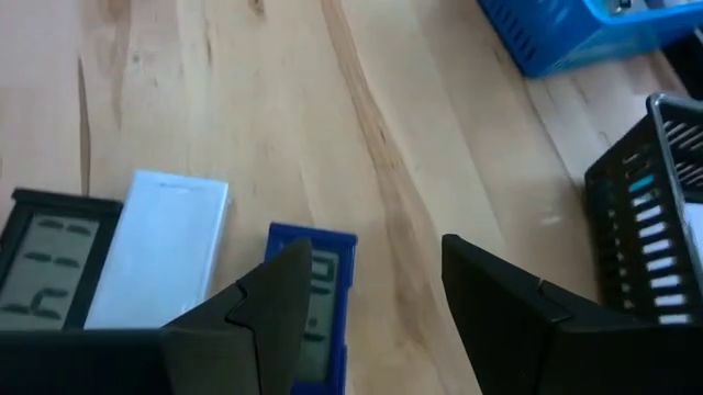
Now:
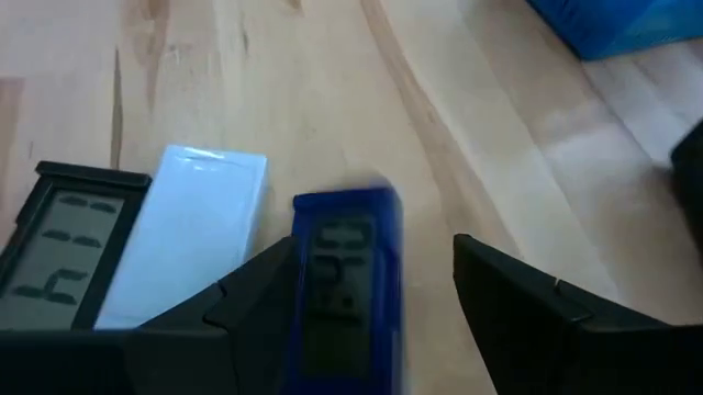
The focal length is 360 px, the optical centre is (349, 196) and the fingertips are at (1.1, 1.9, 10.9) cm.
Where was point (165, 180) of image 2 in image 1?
[136, 206]
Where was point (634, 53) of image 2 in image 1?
[573, 71]
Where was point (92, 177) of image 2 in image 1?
[66, 203]
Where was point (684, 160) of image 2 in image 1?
[596, 180]
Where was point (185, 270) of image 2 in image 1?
[158, 288]
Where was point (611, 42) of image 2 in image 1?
[553, 63]
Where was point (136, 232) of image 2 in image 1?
[113, 252]
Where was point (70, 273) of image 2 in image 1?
[54, 292]
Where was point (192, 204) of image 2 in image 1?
[162, 228]
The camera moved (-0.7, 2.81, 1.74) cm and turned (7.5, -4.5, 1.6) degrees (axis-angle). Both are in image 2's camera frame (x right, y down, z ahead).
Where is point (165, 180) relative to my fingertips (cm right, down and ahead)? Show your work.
In image 1: (136, 206)
Lens distortion: small
Corrected for the turn = (136, 206) rotated by (-7.5, 4.5, -1.6) degrees = (171, 258)
Parallax in y = 258 - 180 = 78 px
Pixels from centre = 258 - 196 = 62 px
Depth = (focal length * move down - pixels from centre * move ahead) / parallax = (360 * 2.81 - 62 * 1.74) / 78 = (1011.6 - 107.88) / 78 = 903.72 / 78 = 11.6 cm
Right of the camera = (x - centre x) * depth / focal length = (165 - 349) * 11.6 / 360 = -5.9 cm
Down from the camera = (y - centre y) * depth / focal length = (180 - 196) * 11.6 / 360 = -0.5 cm
From the fingertips = (right, down, depth) - fingertips = (-5.9, -0.5, 11.6) - (1.1, 1.9, 10.9) = (-7.0, -2.4, 0.7) cm
Is that point where the fingertips would close? no
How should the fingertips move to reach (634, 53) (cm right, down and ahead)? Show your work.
In image 1: (573, 71)
Lens distortion: small
Corrected for the turn = (573, 71) rotated by (-7.5, 4.5, -1.6) degrees = (602, 110)
Parallax in y = 110 - 53 = 57 px
Pixels from centre = 110 - 196 = -86 px
Depth = (focal length * move down - pixels from centre * move ahead) / parallax = (360 * 2.81 - (-86) * 1.74) / 57 = (1011.6 - (-149.64)) / 57 = 1161.24 / 57 = 20.4 cm
Right of the camera ~ 16.4 cm
Down from the camera ~ -8.2 cm
From the fingertips = (right, down, depth) - fingertips = (16.4, -8.2, 20.4) - (1.1, 1.9, 10.9) = (15.3, -10.1, 9.5) cm
Is that point where the fingertips would close? no
